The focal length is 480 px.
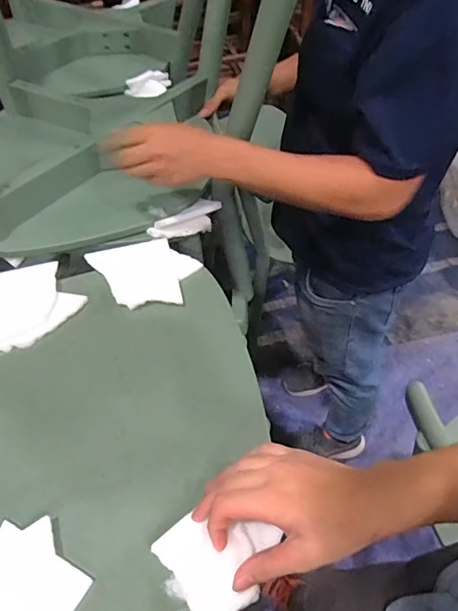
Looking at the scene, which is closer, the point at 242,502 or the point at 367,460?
the point at 242,502

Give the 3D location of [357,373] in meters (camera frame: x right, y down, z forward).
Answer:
(0.285, 0.150, 1.072)

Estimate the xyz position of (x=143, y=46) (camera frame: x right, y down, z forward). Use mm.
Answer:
(-198, -599, 1114)

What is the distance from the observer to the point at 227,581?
412 mm

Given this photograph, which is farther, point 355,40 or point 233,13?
point 233,13

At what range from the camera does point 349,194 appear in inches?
24.02

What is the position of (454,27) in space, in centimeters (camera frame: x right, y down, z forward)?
(25.8, -31.8, 55.1)

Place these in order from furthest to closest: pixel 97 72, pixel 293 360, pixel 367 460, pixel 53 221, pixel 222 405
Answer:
pixel 293 360 → pixel 367 460 → pixel 97 72 → pixel 53 221 → pixel 222 405

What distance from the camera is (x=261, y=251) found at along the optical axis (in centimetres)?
140.2

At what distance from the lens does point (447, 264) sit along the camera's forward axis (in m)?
2.036

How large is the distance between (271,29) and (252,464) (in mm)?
561

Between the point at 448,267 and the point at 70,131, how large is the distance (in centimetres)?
167.6

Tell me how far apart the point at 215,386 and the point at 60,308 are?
0.236 meters

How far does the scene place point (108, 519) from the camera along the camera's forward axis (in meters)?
0.477

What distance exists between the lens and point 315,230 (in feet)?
2.817

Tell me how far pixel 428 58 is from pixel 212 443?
52.9 cm

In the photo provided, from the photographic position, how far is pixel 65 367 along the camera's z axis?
1.954 ft

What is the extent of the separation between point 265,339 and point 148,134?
1.253 metres

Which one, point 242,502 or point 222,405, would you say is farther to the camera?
point 222,405

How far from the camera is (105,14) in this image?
1.129m

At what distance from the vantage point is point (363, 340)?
0.998 m

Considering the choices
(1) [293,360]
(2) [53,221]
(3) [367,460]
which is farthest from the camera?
(1) [293,360]

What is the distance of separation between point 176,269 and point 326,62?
33.4 centimetres
